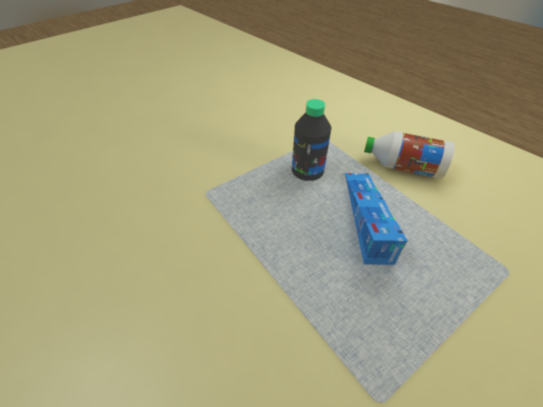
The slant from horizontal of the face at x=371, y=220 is 17 degrees.
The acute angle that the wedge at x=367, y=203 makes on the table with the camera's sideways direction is 89 degrees.
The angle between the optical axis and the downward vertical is 43 degrees.
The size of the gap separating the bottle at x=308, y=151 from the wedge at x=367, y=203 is 37mm.
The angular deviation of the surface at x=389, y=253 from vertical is 0 degrees.
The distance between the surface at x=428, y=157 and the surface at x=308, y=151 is 207mm.
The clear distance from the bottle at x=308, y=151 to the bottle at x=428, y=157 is 75mm.
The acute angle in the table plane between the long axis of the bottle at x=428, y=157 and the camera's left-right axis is 19 degrees.
